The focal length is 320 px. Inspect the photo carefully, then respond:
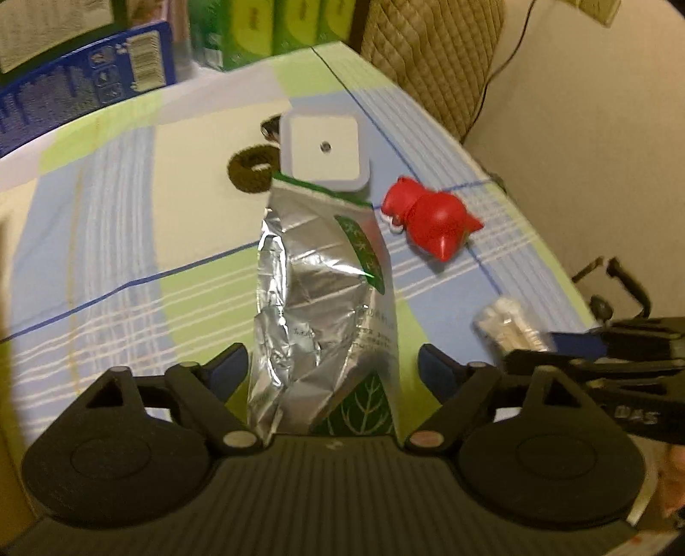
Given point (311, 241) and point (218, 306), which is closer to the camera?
point (311, 241)

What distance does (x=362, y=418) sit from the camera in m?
0.117

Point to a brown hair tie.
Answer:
(251, 169)

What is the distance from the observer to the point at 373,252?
164mm

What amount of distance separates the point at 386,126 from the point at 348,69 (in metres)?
0.141

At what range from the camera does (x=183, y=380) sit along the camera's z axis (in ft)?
0.275

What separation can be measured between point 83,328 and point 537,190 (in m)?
0.905

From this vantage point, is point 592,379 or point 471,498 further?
point 592,379

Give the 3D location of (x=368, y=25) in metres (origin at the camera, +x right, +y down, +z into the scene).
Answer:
(0.063, -0.443, 0.449)

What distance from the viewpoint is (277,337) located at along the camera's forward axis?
0.429 ft

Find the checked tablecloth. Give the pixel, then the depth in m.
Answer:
(107, 239), 0.195 m

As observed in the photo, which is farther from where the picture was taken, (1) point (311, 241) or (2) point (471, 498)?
(1) point (311, 241)

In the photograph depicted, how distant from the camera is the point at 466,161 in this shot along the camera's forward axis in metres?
0.299

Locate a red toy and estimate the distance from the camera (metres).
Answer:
(433, 223), 0.200 metres

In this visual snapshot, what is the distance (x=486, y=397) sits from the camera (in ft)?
0.242

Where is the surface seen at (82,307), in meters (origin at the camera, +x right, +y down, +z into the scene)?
(-0.171, 0.025, 0.167)

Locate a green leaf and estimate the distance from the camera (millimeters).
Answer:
(365,408), 119 millimeters

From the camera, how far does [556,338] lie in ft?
0.554

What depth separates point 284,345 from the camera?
12.9 cm

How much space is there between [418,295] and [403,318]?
0.021 meters

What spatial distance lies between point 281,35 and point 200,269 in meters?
0.352
